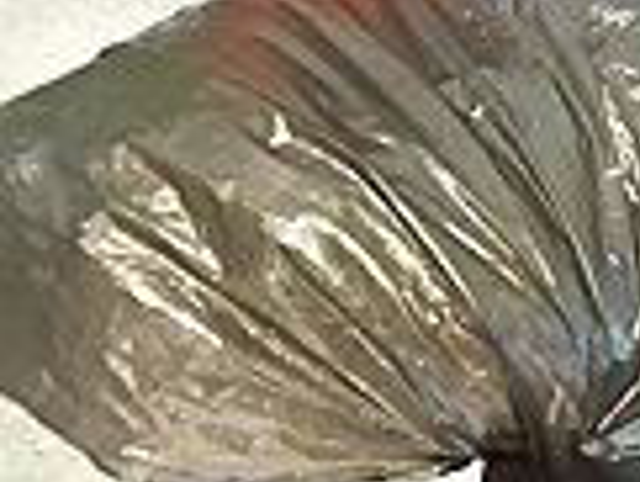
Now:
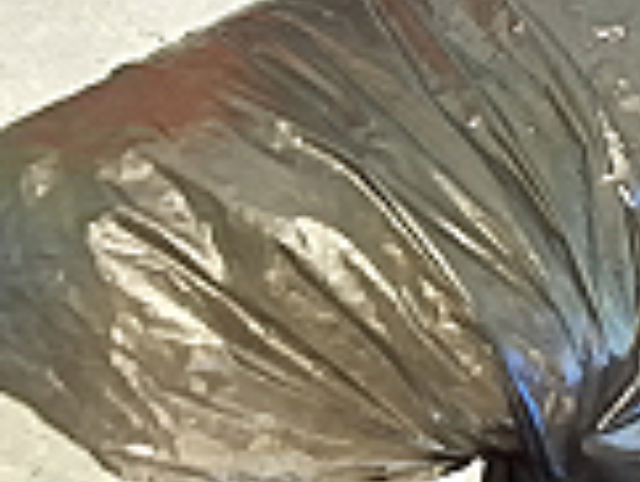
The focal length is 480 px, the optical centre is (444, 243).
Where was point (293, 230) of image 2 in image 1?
moved
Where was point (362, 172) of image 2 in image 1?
moved
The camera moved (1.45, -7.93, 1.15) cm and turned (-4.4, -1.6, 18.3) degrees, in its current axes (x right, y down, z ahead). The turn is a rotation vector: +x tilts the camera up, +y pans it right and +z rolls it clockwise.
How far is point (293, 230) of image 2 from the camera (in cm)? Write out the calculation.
Match in image 1: it moved, so can't triangulate
Estimated depth ~ 13.0 cm
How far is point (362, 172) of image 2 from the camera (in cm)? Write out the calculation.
Match in image 1: it moved, so can't triangulate
Estimated depth ~ 13.2 cm
